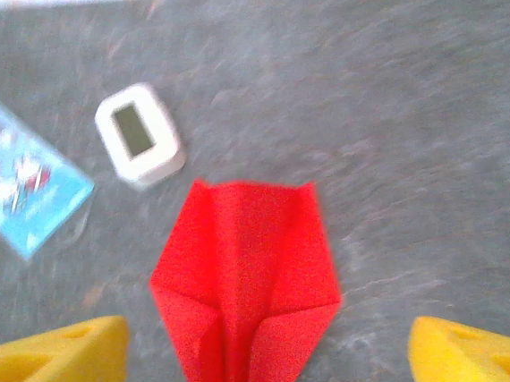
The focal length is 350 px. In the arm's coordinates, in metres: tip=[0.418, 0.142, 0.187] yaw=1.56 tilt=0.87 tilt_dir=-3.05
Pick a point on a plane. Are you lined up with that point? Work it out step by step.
Plane: pixel (245, 294)
Spot straight below the gripper: (297, 344)
Error right in the picture: about -0.034 m
Error up in the picture: about 0.032 m
Picture right, in the arm's axes = (cos(yaw), sin(yaw)) = (cos(1.56), sin(1.56)) = (0.011, 1.000)
Picture up, in the arm's axes = (-sin(yaw), cos(yaw)) = (-1.000, 0.011)
Move = error right * picture right + error up * picture up = -0.034 * (0.011, 1.000) + 0.032 * (-1.000, 0.011) = (-0.032, -0.034) m
Goal = tip + move = (0.418, 0.142) + (-0.032, -0.034) = (0.386, 0.108) m
Distance to move = sqrt((-0.032)^2 + (-0.034)^2) = 0.047 m
Lined up (within 0.02 m)? 0.047 >= 0.02, so no
